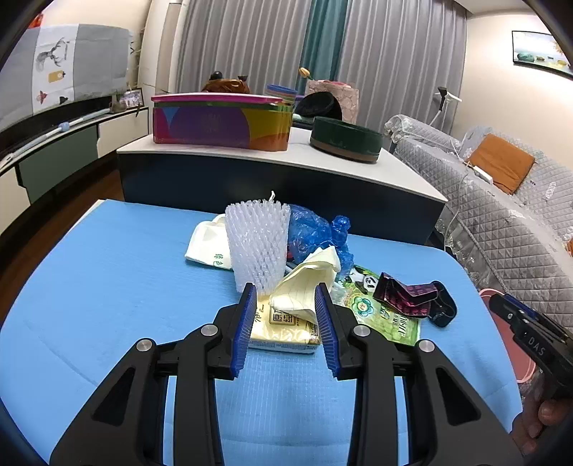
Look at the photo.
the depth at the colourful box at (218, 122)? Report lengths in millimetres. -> About 293 mm.
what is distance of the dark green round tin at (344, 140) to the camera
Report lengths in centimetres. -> The depth is 34.5 cm.
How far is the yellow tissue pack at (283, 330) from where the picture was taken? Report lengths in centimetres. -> 17.1 cm from the camera.
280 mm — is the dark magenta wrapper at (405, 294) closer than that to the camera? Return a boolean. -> true
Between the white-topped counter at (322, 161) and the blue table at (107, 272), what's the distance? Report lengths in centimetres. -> Straight line: 34.1 cm.
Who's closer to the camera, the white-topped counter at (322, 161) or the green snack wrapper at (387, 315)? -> That's the green snack wrapper.
